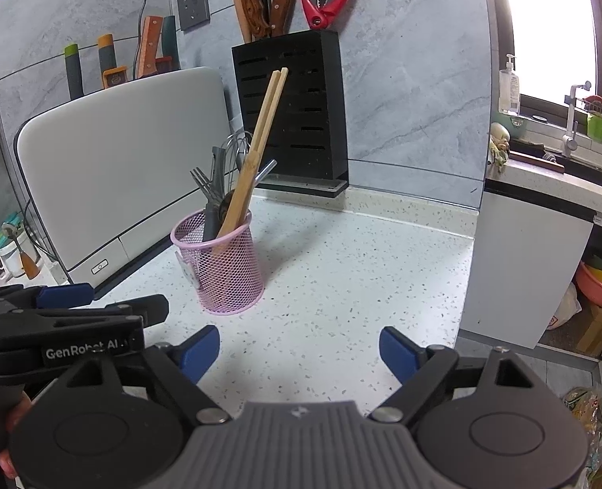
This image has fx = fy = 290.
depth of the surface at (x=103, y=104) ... 0.30 m
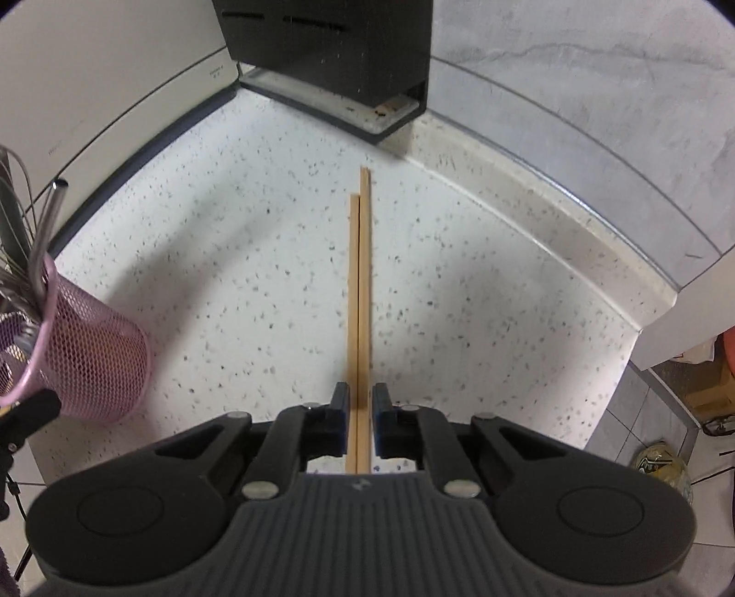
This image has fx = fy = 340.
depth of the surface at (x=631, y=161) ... 0.13 m
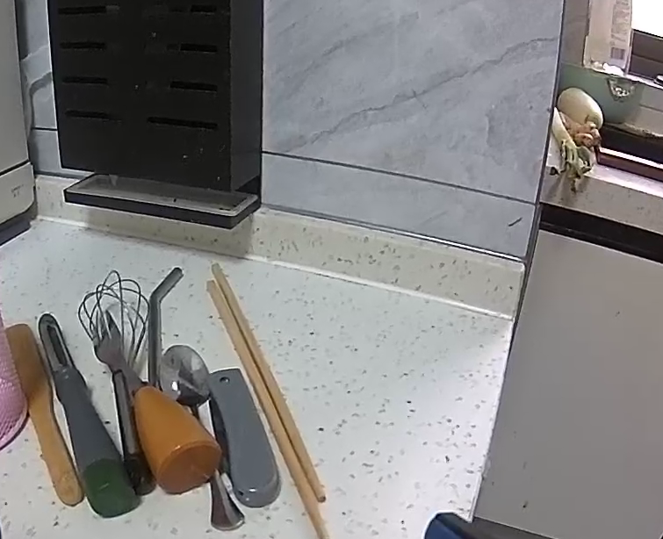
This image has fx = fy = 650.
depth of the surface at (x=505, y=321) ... 0.48 m
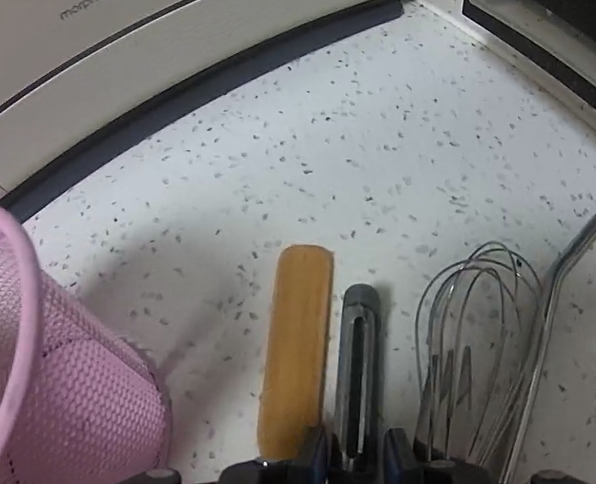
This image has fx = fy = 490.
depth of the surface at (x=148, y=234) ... 0.22 m
